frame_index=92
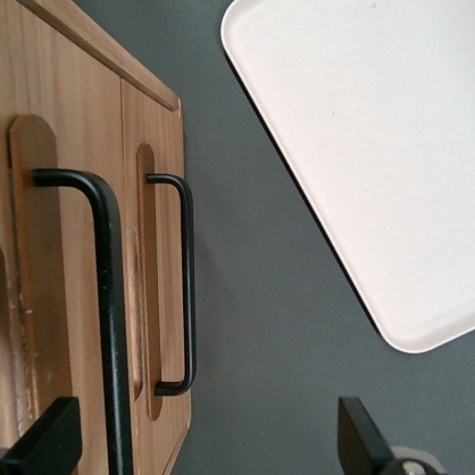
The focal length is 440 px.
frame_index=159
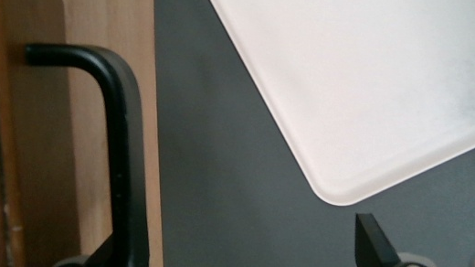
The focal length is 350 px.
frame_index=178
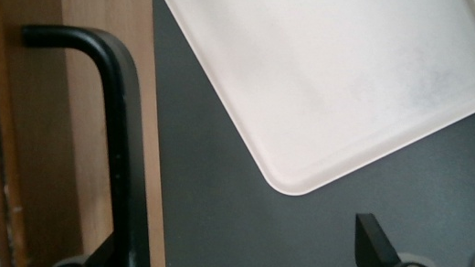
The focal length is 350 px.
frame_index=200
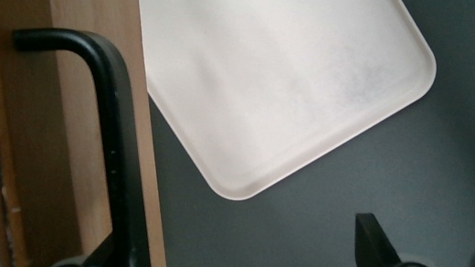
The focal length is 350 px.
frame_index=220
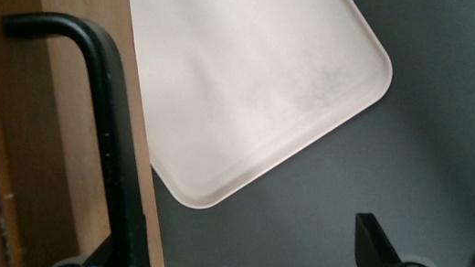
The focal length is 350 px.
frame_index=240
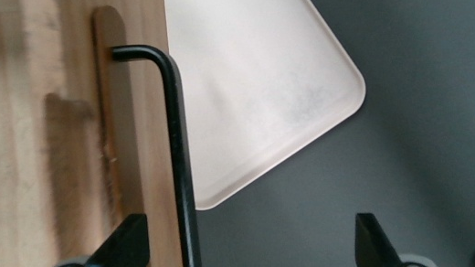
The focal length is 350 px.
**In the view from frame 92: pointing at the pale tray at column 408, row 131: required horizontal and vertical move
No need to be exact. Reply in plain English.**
174 mm to the right and 135 mm up to line up with the pale tray at column 408, row 131.

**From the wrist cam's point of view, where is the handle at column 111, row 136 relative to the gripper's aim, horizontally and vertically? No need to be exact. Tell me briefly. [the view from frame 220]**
Shift 38 mm to the left and 48 mm up.

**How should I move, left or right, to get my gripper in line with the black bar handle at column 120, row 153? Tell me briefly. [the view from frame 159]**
Left.

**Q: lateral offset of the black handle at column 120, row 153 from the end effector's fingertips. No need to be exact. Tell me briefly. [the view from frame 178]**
Something like 36 mm to the left.

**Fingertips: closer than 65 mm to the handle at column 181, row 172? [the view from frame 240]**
Yes

